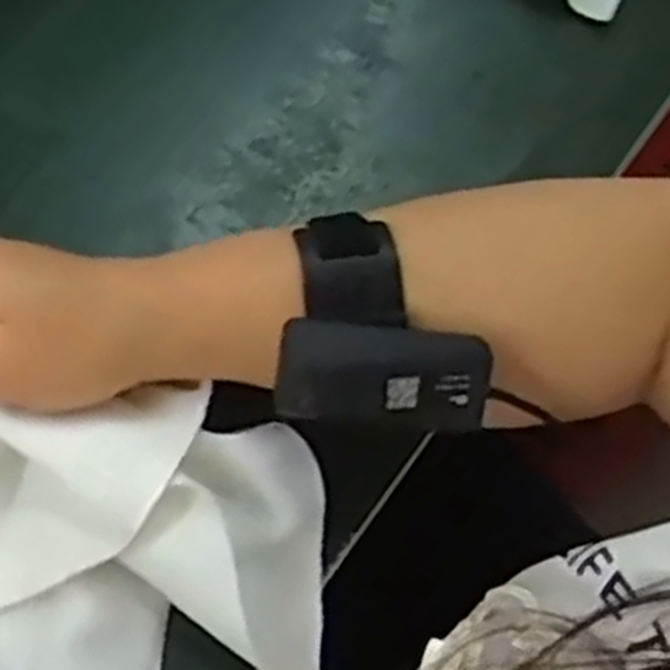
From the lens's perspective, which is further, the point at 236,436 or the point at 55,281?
the point at 236,436

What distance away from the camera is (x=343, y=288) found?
1.150 feet

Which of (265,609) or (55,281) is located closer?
(55,281)

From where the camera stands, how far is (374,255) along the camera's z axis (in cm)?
35.2

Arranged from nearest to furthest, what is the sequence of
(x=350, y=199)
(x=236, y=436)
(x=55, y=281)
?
(x=55, y=281) → (x=236, y=436) → (x=350, y=199)

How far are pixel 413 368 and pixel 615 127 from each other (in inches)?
8.72

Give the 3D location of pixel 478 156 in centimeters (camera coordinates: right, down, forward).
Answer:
(6.5, -8.2, 45.8)

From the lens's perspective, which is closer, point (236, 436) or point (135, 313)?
point (135, 313)

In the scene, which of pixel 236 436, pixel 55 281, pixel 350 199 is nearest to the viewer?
pixel 55 281

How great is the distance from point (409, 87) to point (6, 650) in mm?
295

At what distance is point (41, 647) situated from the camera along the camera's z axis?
344mm

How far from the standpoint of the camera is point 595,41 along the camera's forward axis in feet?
1.596

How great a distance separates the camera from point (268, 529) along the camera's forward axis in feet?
1.221

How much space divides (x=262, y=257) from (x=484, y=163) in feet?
0.479

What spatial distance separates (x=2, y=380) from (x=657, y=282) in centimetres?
23.0

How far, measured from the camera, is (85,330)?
1.081ft

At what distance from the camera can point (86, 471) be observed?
334mm

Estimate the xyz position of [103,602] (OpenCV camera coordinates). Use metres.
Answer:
(-0.083, 0.096, 0.352)

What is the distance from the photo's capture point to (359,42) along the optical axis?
465mm

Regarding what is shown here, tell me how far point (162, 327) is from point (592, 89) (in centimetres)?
26.0

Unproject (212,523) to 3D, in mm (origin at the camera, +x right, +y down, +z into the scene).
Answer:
(-44, 67, 350)

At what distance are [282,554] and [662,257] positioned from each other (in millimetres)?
173

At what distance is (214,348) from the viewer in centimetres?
35.7
